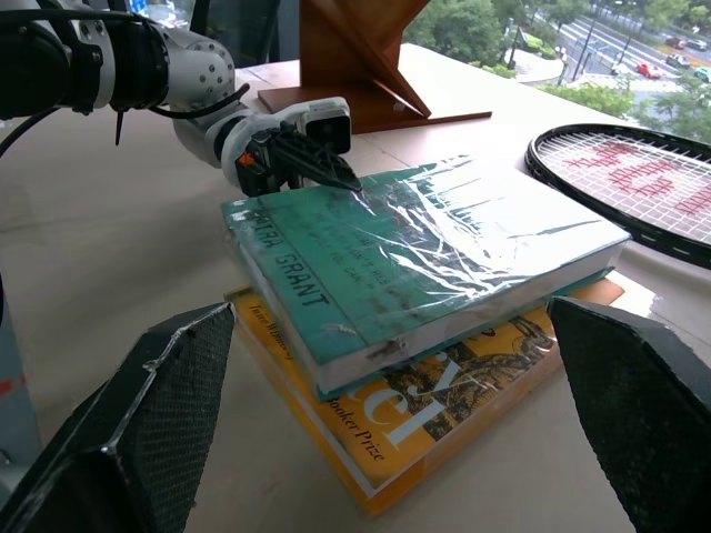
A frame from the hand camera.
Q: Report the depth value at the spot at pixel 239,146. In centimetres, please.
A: 34.2 centimetres
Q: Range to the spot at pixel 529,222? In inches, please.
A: 12.2 inches
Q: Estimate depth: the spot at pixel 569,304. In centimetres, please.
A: 9.4 centimetres
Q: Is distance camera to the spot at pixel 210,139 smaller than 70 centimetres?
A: yes
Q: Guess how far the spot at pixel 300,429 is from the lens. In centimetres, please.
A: 23.1 centimetres
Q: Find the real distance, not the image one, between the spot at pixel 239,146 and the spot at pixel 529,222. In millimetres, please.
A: 225 millimetres
